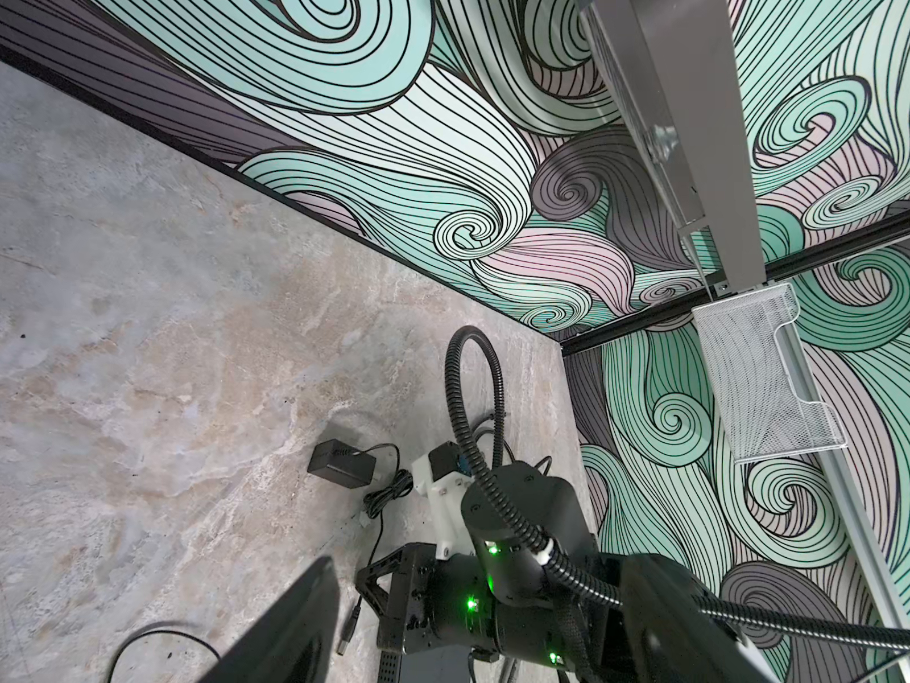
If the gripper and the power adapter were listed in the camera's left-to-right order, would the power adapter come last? no
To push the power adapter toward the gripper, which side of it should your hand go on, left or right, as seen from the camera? left
